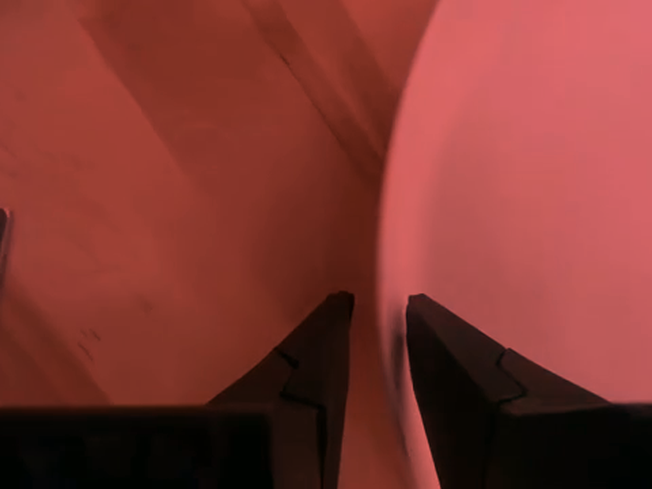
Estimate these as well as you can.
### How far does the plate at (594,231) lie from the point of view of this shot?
4.8 in.

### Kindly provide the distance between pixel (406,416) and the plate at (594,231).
2.9 in.

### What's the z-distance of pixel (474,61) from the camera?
4.5 in.

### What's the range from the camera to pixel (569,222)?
4.7 in.

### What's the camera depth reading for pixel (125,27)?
4.3 in.

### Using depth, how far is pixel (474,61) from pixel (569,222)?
2.0 in.

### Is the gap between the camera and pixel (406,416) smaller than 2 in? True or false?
False.

